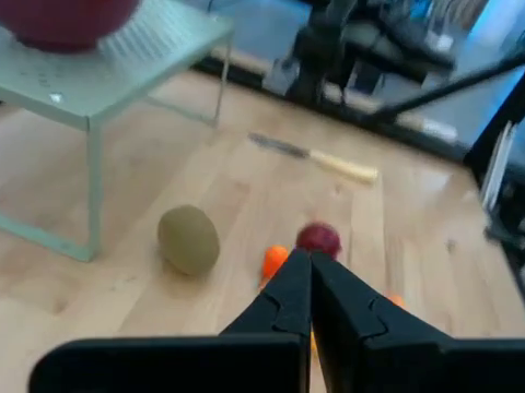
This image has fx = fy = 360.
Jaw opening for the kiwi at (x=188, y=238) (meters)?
Approximately 0.055 meters.

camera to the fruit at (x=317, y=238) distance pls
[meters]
Approximately 0.369 meters.

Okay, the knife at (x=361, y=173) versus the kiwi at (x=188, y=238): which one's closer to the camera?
The kiwi.

